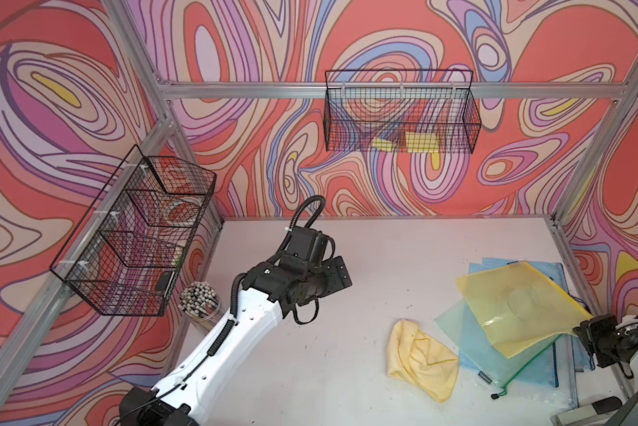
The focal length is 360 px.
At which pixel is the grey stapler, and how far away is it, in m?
(595, 411), 0.786 m
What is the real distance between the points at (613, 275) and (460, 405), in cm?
56.8
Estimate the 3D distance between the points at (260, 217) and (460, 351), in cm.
80.4
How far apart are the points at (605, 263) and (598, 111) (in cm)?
42.2
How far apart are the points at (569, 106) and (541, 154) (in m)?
0.15
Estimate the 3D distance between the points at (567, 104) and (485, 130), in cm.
21.6
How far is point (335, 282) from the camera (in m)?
0.71
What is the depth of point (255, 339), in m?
0.50
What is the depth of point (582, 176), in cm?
112.1
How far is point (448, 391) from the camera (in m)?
0.86
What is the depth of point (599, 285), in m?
1.06
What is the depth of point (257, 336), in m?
0.50
